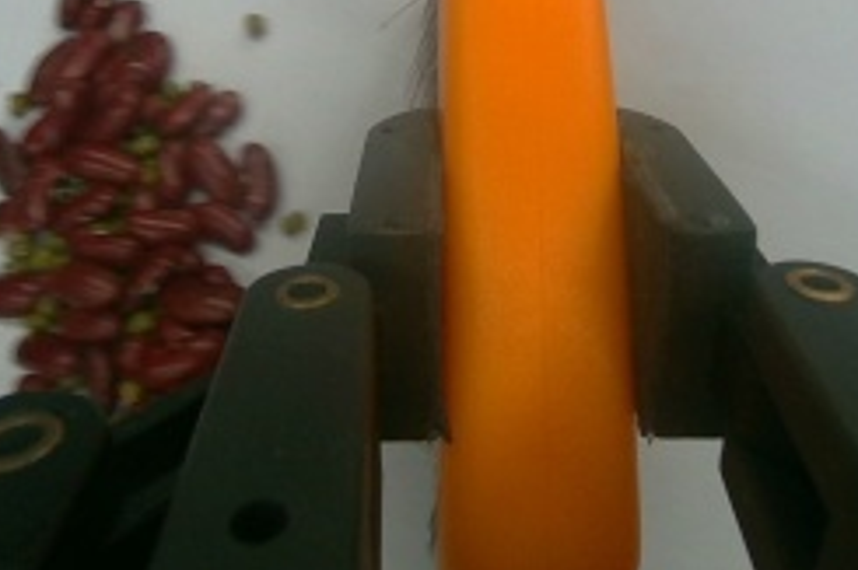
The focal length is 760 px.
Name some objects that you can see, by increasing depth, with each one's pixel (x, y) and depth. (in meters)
1. red kidney bean: [47, 354]; 0.145 m
2. red kidney bean: [78, 323]; 0.146 m
3. red kidney bean: [78, 285]; 0.148 m
4. red kidney bean: [187, 298]; 0.149 m
5. red kidney bean: [85, 243]; 0.151 m
6. red kidney bean: [148, 225]; 0.154 m
7. red kidney bean: [92, 204]; 0.154 m
8. red kidney bean: [222, 225]; 0.156 m
9. red kidney bean: [96, 162]; 0.156 m
10. red kidney bean: [173, 180]; 0.158 m
11. red kidney bean: [106, 124]; 0.160 m
12. red kidney bean: [211, 169]; 0.160 m
13. red kidney bean: [257, 169]; 0.162 m
14. red kidney bean: [197, 96]; 0.166 m
15. red kidney bean: [225, 110]; 0.167 m
16. red kidney bean: [124, 19]; 0.174 m

